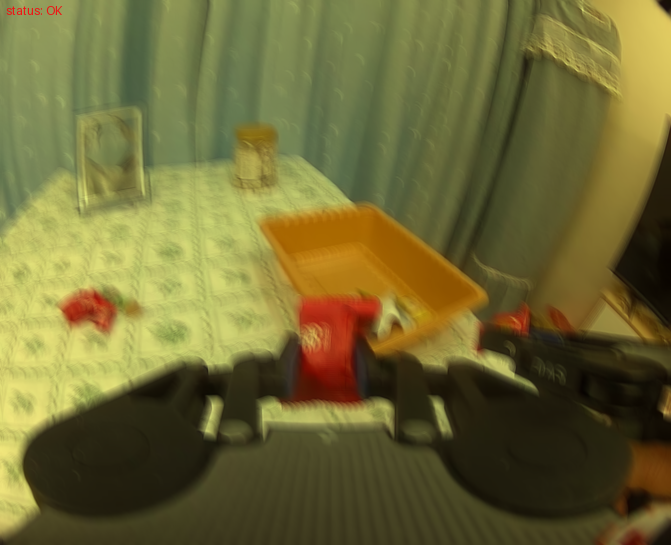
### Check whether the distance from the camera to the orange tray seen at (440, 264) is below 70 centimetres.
yes

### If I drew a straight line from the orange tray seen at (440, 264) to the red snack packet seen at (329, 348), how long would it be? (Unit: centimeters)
Best guess: 32.4 centimetres.

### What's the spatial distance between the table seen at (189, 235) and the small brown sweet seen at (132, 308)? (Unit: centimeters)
Roughly 19.8 centimetres in a straight line.

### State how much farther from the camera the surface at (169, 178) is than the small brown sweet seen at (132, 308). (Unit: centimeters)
Looks like 37.3 centimetres.

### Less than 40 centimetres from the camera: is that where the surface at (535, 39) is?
no

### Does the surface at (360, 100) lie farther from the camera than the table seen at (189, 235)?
yes

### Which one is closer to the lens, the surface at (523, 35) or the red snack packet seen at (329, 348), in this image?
The red snack packet seen at (329, 348) is in front.

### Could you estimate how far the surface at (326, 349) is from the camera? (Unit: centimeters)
13.9 centimetres, roughly.

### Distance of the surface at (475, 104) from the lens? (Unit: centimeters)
Looks like 107.4 centimetres.

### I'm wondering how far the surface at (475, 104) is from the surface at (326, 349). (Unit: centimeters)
Around 132.2 centimetres, point to point.

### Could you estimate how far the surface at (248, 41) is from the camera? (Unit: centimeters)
72.3 centimetres.

